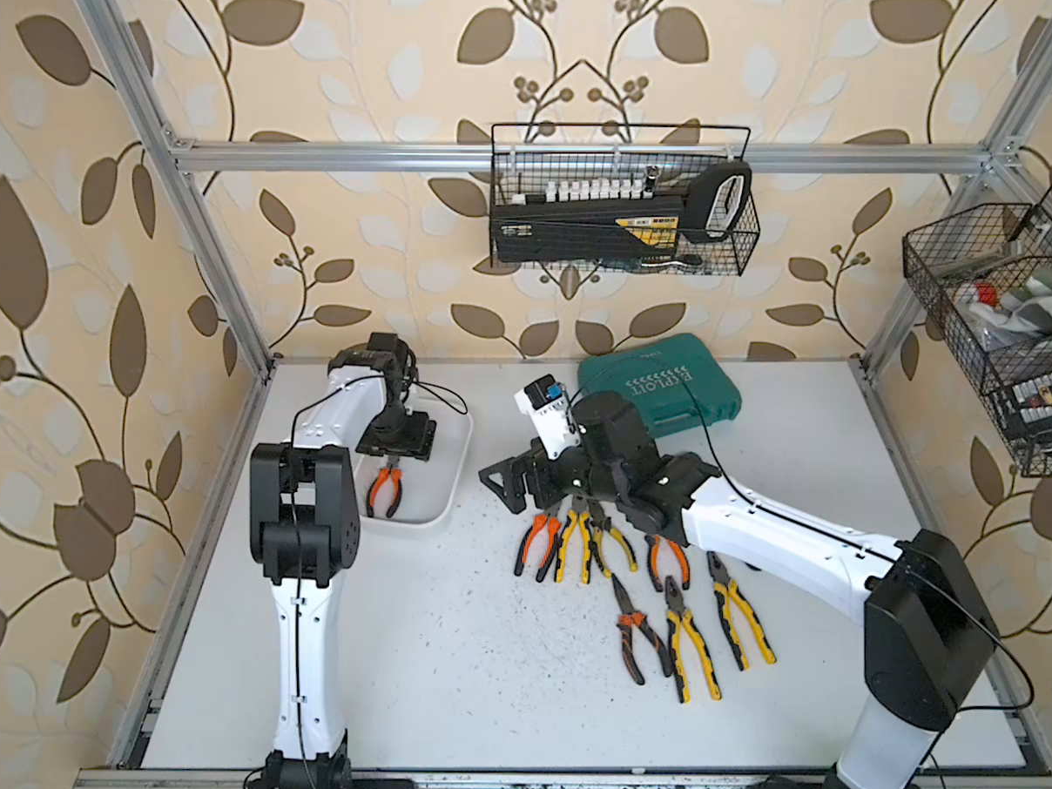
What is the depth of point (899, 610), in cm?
45.3
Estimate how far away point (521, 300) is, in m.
1.15
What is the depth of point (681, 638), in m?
0.89
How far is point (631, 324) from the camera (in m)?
1.20
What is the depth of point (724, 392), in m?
1.13
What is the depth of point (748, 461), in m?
1.08
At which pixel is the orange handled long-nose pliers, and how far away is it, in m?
(629, 619), 0.903 m
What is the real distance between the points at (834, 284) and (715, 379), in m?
0.27
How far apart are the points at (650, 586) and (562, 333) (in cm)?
50.7
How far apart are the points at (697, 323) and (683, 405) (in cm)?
18.1
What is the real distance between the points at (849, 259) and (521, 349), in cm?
59.8
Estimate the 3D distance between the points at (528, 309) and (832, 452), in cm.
58.9
